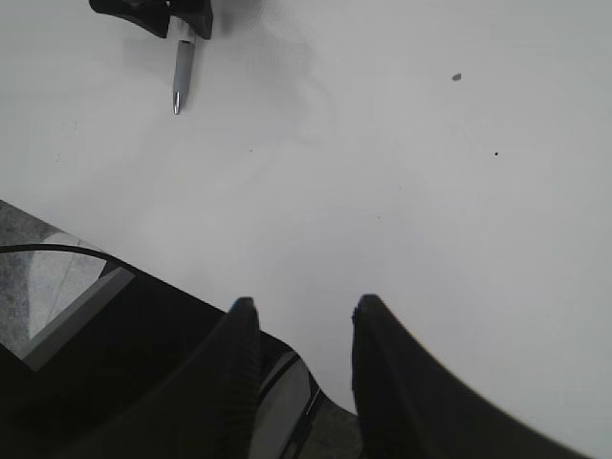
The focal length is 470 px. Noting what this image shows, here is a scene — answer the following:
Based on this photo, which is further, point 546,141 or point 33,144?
point 33,144

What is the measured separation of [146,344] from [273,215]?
0.950 ft

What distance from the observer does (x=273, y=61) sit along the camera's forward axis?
0.367 meters

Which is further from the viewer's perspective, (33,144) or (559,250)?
(33,144)

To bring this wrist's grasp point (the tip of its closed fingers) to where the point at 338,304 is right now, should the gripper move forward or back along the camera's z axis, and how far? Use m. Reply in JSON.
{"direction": "forward", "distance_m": 0.239}

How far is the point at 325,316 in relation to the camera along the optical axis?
361 mm

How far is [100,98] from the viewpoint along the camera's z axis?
383mm

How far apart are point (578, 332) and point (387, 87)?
22.6cm

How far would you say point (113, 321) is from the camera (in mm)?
591

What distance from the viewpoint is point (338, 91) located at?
362mm

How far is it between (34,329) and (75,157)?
3.143ft

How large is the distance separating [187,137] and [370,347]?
1.026 feet

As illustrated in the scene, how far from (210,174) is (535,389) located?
291 mm

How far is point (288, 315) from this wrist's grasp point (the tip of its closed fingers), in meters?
0.249

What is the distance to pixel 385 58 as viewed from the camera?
35.8 centimetres

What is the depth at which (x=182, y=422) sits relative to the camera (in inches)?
2.66

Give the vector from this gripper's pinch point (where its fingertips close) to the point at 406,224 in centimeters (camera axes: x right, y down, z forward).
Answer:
(7.6, -1.6, 23.4)

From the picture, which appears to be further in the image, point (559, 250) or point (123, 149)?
point (123, 149)

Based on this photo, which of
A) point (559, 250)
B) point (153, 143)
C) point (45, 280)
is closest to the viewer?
point (559, 250)

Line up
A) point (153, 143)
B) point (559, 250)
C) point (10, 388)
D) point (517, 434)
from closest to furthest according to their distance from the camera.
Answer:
point (517, 434)
point (559, 250)
point (153, 143)
point (10, 388)

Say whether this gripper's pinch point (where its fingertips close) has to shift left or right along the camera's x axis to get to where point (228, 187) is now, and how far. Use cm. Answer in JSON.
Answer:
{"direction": "left", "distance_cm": 6.2}

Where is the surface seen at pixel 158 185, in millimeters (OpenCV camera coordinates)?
(-120, -20, 377)

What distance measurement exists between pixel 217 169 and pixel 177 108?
0.188 ft

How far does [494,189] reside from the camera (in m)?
0.348

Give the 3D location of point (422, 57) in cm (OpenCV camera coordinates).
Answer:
(8.6, -11.6, 35.5)

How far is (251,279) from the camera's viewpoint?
14.47 inches

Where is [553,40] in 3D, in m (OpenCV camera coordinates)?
(0.178, -0.124, 0.344)
